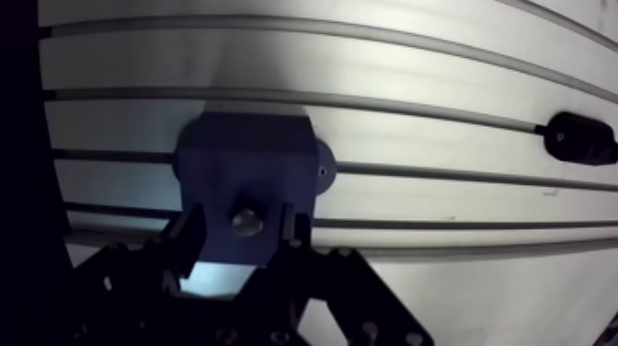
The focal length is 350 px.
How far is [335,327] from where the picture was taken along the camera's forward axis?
1.086 feet

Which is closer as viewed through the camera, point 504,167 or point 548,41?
point 548,41

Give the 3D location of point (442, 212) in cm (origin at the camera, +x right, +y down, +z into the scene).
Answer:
(11.8, 2.5, 28.7)

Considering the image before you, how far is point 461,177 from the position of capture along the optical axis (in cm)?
27.9

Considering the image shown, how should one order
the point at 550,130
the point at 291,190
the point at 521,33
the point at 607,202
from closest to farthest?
the point at 291,190 < the point at 521,33 < the point at 550,130 < the point at 607,202

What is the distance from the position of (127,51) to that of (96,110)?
53 mm

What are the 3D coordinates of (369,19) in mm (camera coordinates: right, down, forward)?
(42, -108, 214)

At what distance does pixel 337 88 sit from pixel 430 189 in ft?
0.374

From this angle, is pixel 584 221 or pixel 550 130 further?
pixel 584 221

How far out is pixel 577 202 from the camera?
0.300 meters

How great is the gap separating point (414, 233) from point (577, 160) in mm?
172

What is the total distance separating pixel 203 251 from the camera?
20.1 cm

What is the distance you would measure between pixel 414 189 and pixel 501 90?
0.356 ft

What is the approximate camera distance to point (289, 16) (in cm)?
21.0

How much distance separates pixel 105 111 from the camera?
22.7cm

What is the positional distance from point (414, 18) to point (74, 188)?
296 millimetres

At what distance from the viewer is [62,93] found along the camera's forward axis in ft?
0.732

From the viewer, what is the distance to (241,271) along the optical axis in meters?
0.288

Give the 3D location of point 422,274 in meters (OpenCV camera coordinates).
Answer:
(0.108, 0.085, 0.304)

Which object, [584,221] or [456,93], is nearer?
[456,93]

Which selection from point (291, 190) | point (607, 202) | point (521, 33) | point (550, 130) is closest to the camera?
point (291, 190)

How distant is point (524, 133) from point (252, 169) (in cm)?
23.3

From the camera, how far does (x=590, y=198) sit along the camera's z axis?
0.299 m
